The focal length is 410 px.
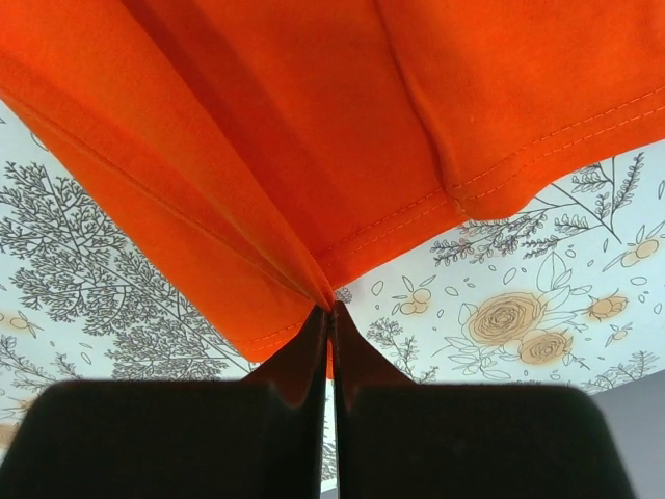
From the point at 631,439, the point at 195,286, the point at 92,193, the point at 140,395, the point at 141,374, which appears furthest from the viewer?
the point at 631,439

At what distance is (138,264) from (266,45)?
0.328ft

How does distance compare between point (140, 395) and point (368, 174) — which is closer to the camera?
point (140, 395)

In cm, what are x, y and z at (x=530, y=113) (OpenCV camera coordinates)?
(6.8, -4.8, 13.9)

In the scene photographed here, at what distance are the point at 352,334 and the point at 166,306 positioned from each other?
11.0cm

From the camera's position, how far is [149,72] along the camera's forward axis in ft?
0.39

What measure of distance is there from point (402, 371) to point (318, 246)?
0.10 m

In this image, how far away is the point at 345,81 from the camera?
0.13 meters

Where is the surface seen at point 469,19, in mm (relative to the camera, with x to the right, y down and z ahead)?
(39, -67, 116)

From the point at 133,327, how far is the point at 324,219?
0.10 meters

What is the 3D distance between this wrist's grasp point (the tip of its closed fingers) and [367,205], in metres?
0.04

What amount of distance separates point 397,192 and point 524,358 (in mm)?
142

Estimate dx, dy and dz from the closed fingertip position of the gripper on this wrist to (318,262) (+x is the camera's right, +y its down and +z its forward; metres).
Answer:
(-0.005, -0.016, 0.021)

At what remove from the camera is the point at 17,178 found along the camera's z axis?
0.14m

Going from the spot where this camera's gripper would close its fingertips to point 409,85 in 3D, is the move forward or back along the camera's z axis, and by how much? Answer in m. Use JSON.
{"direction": "back", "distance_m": 0.020}

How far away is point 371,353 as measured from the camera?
0.305 feet

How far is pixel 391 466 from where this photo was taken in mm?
30

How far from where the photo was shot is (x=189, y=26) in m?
0.12

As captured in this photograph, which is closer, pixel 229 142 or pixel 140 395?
pixel 140 395

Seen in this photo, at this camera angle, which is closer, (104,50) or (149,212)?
(104,50)

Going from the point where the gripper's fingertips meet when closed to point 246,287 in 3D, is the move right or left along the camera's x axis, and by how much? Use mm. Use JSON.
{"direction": "left", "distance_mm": 34}

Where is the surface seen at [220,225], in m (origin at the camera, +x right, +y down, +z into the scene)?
(-0.041, -0.011, 0.148)

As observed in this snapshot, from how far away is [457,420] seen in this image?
0.03 meters

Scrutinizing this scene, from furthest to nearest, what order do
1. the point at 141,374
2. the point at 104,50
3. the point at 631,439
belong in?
the point at 631,439, the point at 141,374, the point at 104,50

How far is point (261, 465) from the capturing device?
0.114 feet

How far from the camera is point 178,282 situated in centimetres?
16.5

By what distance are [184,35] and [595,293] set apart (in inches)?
8.44
